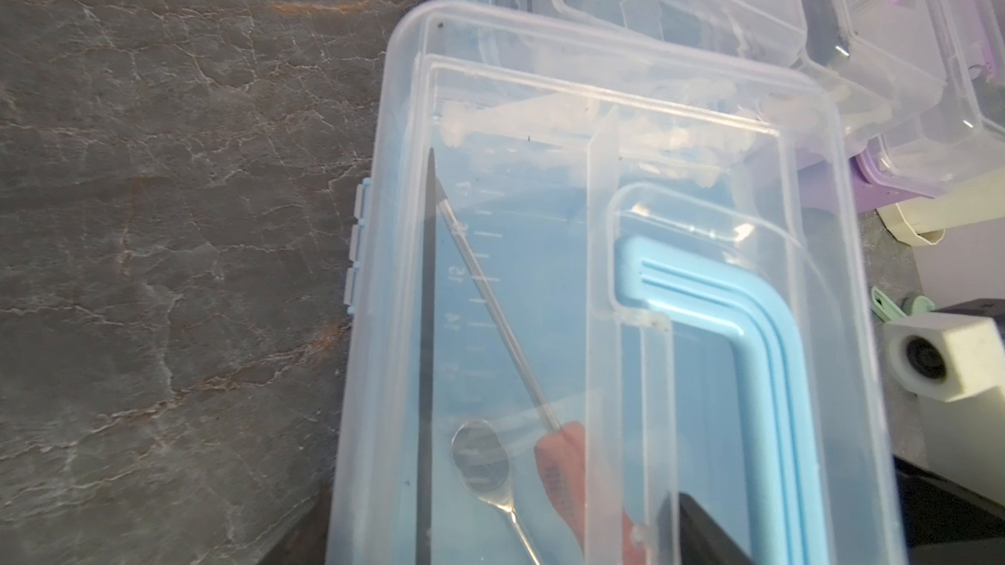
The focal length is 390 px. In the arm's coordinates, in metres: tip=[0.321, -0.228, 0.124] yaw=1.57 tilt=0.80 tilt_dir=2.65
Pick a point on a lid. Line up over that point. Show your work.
Lid: pixel (709, 2)
Going straight down, the gripper lands at: (391, 454)
Error right in the picture ≈ 0.106 m
Error up in the picture ≈ 0.186 m
Picture right, in the arm's axes = (cos(yaw), sin(yaw)) = (cos(1.57), sin(1.57)) = (0.001, 1.000)
Picture up, in the arm's axes = (-sin(yaw), cos(yaw)) = (-1.000, 0.001)
Move = error right · picture right + error up · picture up = 0.106 · (0.001, 1.000) + 0.186 · (-1.000, 0.001) = (-0.186, 0.106) m
Target = tip + move = (0.321, -0.228) + (-0.186, 0.106) = (0.135, -0.122) m
Distance to move = √((-0.186)² + 0.106²) = 0.214 m
Lined up to begin with (within 0.02 m)? 0.214 ≥ 0.02, so no
